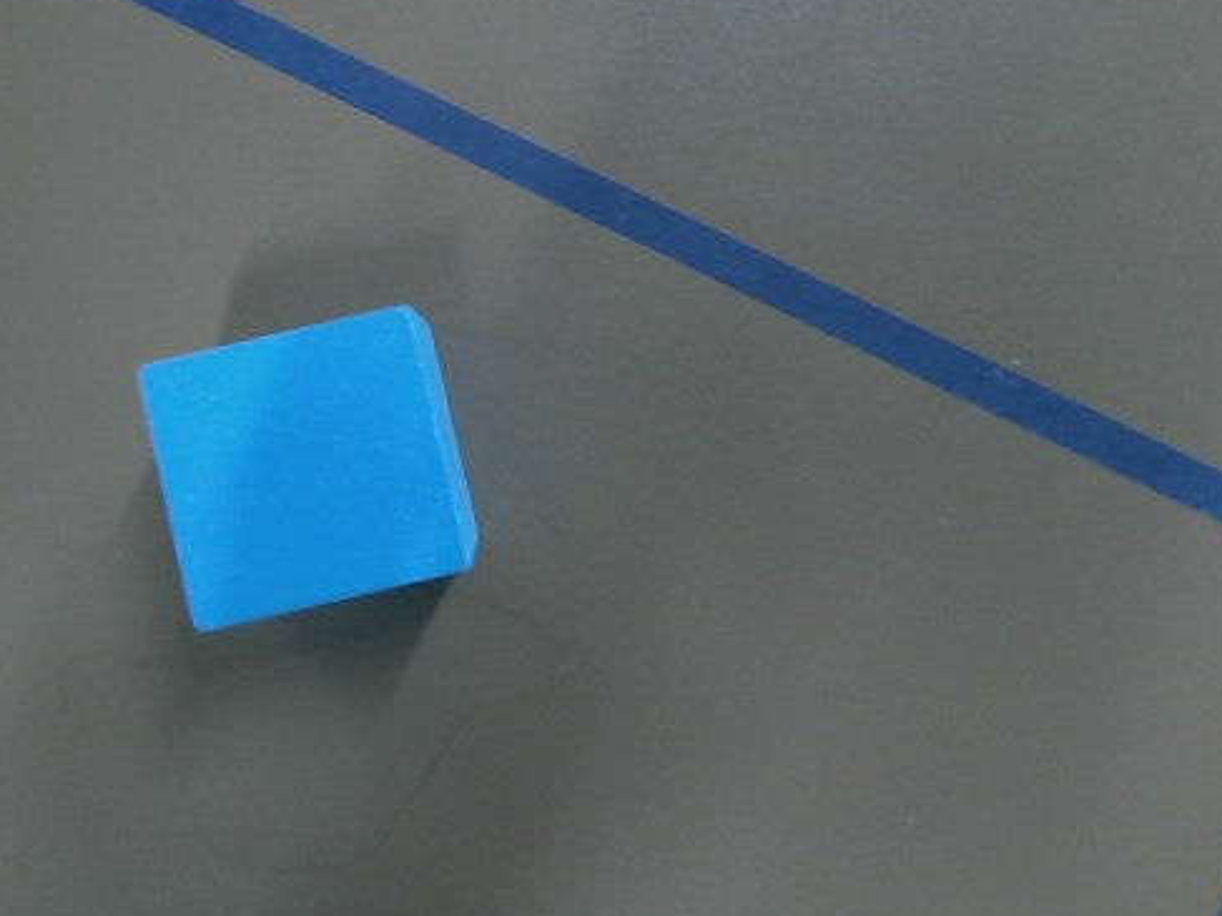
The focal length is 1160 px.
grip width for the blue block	0.05 m
